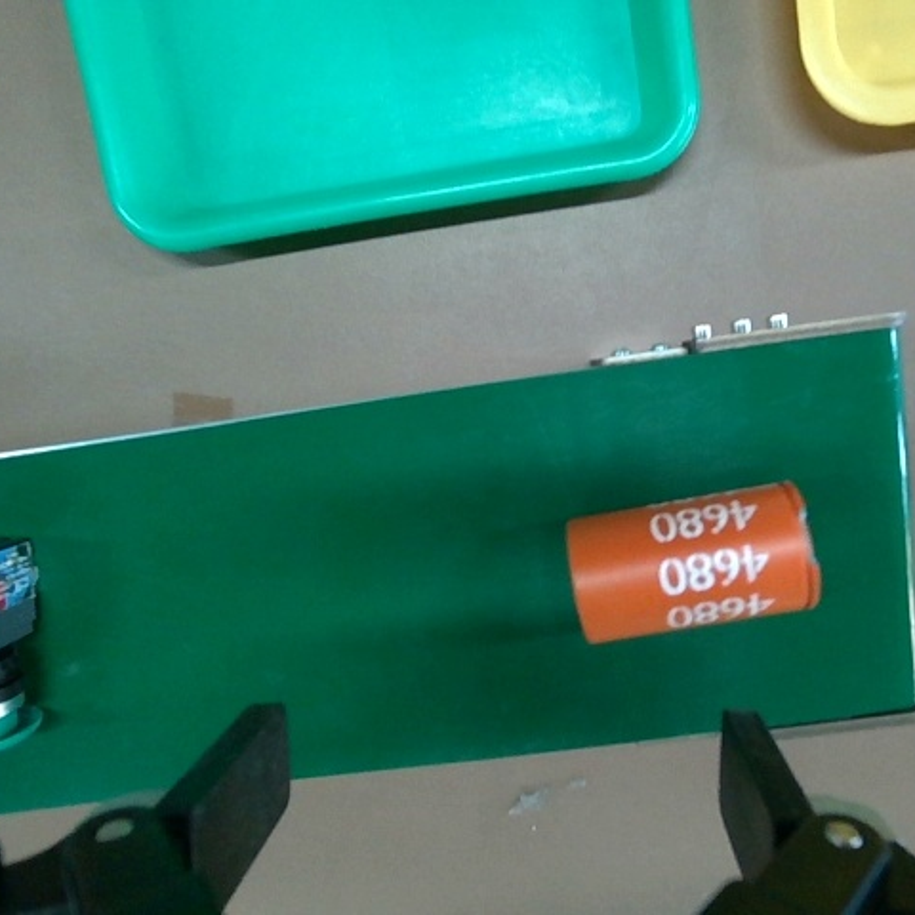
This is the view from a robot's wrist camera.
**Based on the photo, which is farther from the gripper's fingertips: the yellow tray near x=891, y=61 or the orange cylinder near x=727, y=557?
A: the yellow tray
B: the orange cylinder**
A

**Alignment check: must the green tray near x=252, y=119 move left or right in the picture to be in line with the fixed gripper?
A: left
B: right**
B

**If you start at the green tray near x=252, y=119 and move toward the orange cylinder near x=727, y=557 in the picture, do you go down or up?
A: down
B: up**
A

